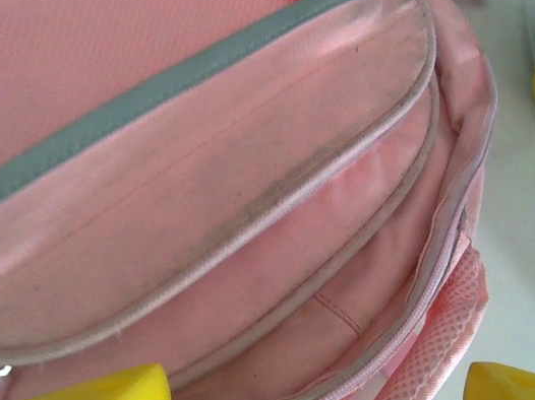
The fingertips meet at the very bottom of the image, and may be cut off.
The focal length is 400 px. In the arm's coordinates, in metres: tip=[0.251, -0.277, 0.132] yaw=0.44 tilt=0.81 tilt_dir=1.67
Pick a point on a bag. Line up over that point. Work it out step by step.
Bag: pixel (233, 183)
Where the gripper would land: (265, 376)
Gap right in the picture ≈ -0.017 m
Gap up in the picture ≈ 0.067 m
Picture right, in the arm's axes = (cos(yaw), sin(yaw)) = (cos(0.44), sin(0.44)) = (0.905, 0.426)
Picture up, in the arm's axes = (-sin(yaw), cos(yaw)) = (-0.426, 0.905)
Move = gap right × picture right + gap up × picture up = -0.017 × (0.905, 0.426) + 0.067 × (-0.426, 0.905) = (-0.044, 0.053) m
Goal = tip + move = (0.251, -0.277) + (-0.044, 0.053) = (0.207, -0.224) m
Distance to move = √((-0.044)² + 0.053²) = 0.069 m
Lined up before the move (within 0.02 m)? 0.069 ≥ 0.02, so no
